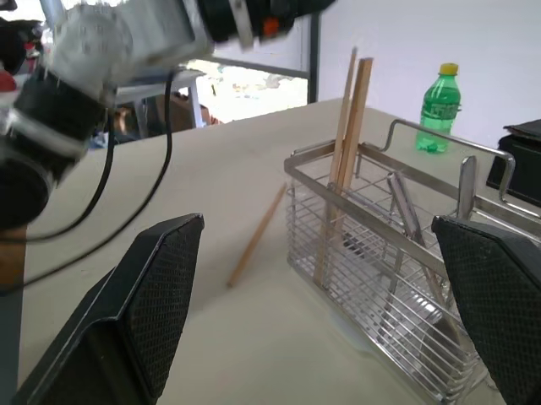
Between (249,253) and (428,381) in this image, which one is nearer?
(428,381)

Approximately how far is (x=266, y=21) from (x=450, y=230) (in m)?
0.196

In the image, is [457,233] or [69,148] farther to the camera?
[69,148]

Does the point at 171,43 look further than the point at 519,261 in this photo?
Yes

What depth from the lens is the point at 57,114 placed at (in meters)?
0.236

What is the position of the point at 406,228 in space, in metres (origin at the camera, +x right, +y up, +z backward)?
(0.095, -0.017, -0.226)

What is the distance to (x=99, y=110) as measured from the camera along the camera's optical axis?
25.1 cm

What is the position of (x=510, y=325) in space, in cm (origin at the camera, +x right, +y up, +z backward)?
(5.0, -2.5, -6.7)

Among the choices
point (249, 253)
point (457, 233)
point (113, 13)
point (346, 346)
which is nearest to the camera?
point (457, 233)

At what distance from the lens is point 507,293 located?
0.068 metres

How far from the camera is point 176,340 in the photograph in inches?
3.08

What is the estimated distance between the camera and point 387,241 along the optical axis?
22.2cm

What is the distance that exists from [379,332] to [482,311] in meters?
0.239

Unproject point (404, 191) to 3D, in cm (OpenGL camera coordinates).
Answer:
(8.9, 0.7, -21.5)

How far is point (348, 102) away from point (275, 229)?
193 mm

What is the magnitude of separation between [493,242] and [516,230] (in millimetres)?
168

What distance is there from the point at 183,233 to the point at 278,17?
7.75 inches

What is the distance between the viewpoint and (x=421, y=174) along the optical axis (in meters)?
0.251

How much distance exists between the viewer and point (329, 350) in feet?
0.959

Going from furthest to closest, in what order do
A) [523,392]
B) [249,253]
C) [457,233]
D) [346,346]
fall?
[249,253]
[346,346]
[457,233]
[523,392]

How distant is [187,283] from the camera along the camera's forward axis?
3.44 inches

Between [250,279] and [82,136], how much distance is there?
0.711ft

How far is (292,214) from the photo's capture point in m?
0.343
